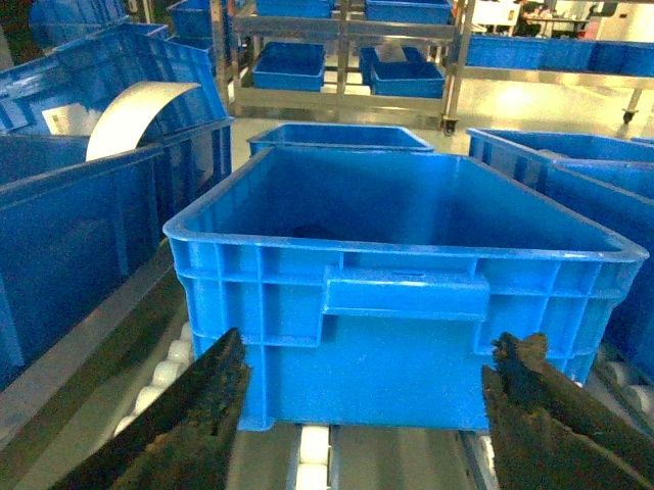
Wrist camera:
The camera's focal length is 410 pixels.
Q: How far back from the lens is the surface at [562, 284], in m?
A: 0.271 m
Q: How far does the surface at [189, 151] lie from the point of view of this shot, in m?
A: 0.771 m
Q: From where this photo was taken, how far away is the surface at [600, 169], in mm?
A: 618 mm
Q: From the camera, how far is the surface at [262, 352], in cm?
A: 29.1 cm
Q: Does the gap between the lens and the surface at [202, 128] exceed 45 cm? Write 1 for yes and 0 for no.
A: 1
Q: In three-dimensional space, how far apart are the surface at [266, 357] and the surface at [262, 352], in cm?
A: 1.0 cm
